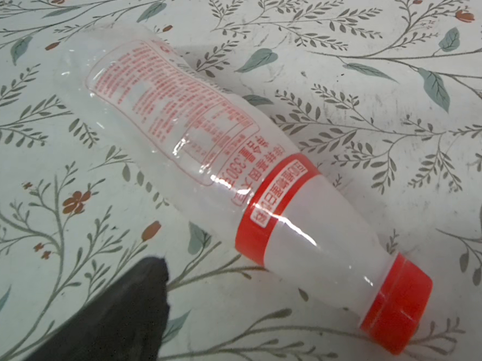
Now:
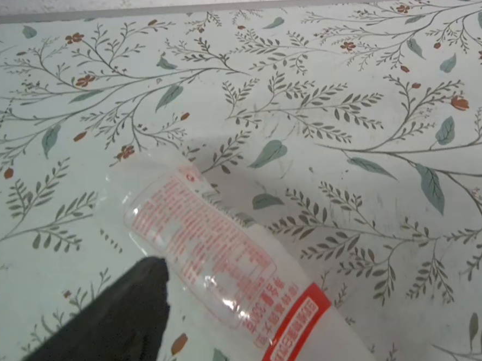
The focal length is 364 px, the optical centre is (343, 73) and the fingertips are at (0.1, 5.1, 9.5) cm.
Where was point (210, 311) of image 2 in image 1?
[180, 168]
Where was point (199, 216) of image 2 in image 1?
[173, 79]
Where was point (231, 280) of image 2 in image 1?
[206, 135]
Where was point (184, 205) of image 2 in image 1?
[156, 69]
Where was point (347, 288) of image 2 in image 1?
[342, 178]
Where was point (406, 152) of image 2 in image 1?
[407, 58]
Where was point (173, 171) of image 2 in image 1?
[144, 40]
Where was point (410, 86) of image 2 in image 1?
[411, 2]
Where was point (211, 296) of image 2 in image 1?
[182, 153]
